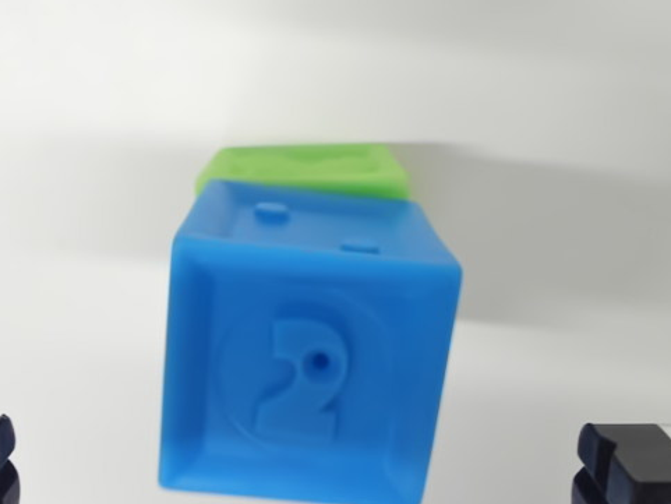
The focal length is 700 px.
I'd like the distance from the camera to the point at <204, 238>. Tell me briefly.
Estimated at 128 millimeters.

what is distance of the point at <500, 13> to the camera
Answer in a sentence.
It's roughly 215 millimeters from the lens.

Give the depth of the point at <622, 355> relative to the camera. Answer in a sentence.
Its depth is about 250 millimeters.

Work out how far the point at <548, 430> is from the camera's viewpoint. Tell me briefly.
Close to 258 millimeters.

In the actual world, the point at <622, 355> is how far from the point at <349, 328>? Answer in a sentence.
That's roughly 154 millimeters.

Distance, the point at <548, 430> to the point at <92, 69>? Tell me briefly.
Around 198 millimeters.

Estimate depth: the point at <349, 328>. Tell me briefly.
Depth: 133 millimeters.

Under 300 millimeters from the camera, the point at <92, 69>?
Yes

